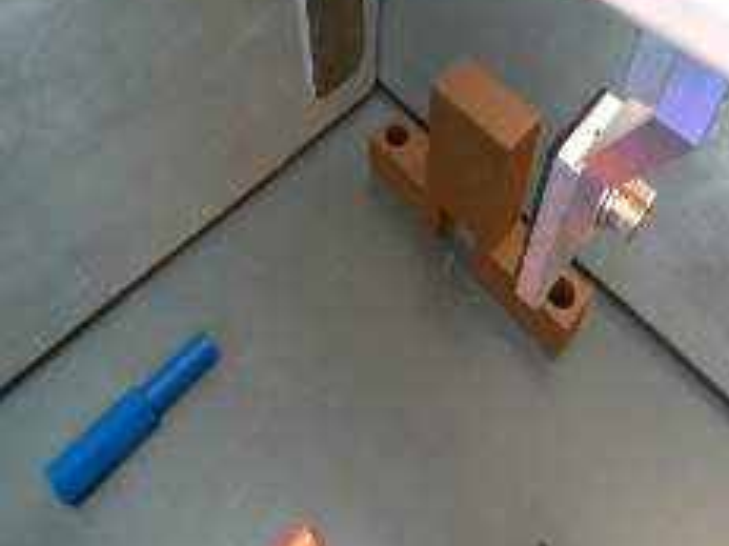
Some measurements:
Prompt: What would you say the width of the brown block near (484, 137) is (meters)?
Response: The brown block near (484, 137): about 0.063 meters.

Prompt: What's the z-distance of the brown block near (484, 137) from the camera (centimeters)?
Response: I'd say 28.0 centimeters.

